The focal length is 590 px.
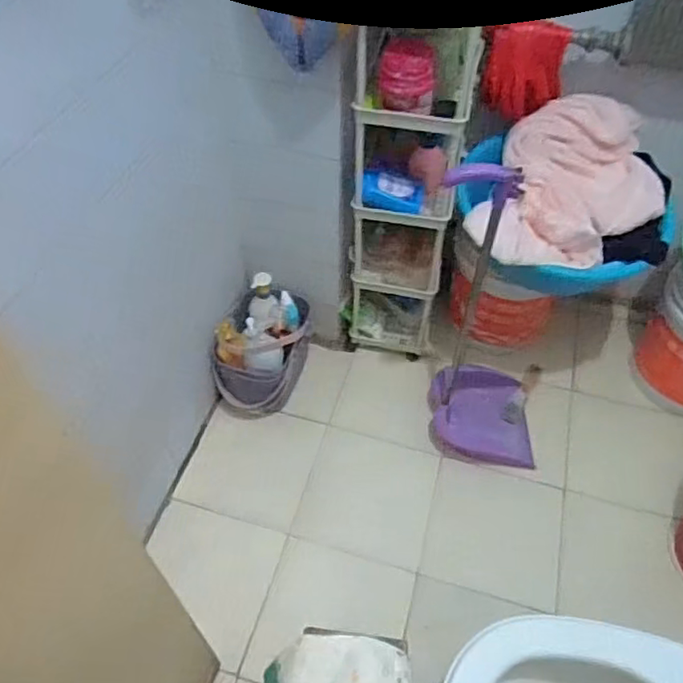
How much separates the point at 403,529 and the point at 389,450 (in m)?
0.193

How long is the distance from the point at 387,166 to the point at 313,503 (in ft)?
2.587

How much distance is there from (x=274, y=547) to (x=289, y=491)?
0.434 feet

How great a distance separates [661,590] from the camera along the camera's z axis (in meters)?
1.318

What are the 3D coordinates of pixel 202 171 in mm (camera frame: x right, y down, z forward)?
(-274, -335, 1168)

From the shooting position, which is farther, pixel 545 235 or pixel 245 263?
pixel 245 263

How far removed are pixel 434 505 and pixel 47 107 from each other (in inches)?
44.04

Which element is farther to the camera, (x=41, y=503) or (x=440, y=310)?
(x=440, y=310)

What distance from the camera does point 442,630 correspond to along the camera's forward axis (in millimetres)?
1250

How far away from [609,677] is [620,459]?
620 mm

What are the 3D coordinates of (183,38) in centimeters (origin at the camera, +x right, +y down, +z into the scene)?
(-26.2, -50.4, 98.9)

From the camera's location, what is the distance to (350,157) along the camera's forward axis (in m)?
1.196

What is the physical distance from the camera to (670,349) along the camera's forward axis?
1.495 meters

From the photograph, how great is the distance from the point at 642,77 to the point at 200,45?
3.064 ft

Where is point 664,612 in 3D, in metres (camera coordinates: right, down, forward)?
(0.704, 0.589, 1.292)

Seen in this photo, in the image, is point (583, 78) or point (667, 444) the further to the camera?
point (667, 444)

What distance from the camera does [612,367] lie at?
5.386 ft

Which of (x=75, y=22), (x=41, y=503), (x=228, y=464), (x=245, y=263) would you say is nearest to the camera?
(x=41, y=503)

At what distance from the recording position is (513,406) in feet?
5.020

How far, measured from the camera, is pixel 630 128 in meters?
1.354

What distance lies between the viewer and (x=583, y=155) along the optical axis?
134.2 centimetres

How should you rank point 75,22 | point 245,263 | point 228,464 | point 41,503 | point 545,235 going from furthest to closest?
1. point 245,263
2. point 228,464
3. point 545,235
4. point 75,22
5. point 41,503

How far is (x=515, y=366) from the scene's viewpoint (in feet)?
5.435
